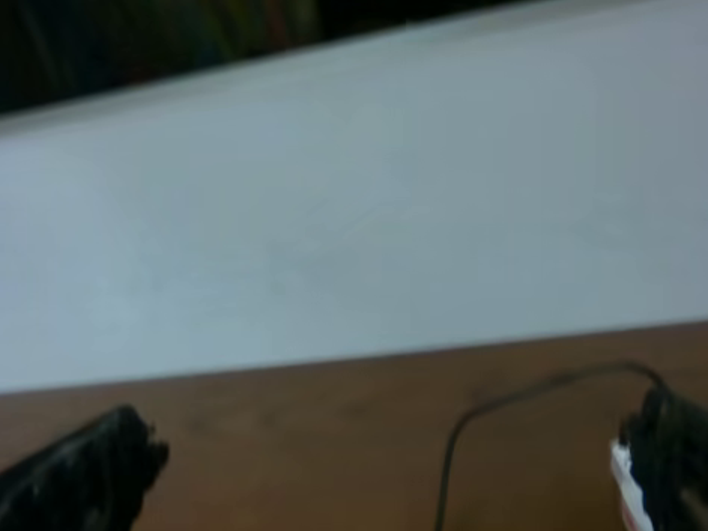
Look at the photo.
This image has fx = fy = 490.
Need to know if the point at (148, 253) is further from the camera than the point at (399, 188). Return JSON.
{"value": true}
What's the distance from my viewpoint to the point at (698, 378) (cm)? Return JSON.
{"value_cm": 47.1}
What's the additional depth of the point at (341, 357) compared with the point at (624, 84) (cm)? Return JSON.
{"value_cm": 18.3}
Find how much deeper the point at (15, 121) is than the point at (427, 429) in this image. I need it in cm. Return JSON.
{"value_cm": 10.3}
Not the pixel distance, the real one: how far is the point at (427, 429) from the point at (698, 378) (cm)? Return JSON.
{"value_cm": 27.7}
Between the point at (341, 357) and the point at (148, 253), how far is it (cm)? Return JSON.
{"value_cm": 28.3}
